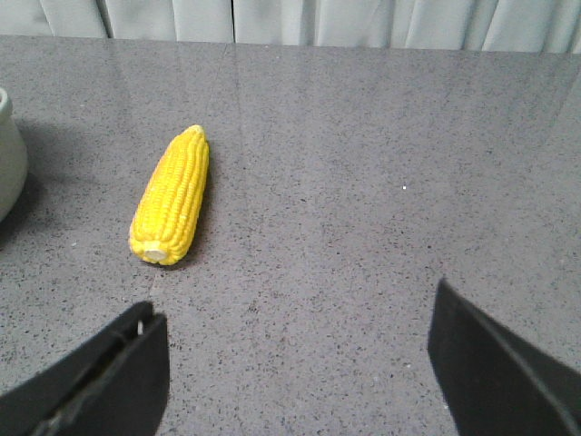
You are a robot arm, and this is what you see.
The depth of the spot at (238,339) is 0.33 metres.
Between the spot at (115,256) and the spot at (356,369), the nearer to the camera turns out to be the spot at (356,369).
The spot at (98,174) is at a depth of 0.47 metres.
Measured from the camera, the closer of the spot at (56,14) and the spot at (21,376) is the spot at (21,376).
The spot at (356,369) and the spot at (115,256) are 0.22 metres apart.
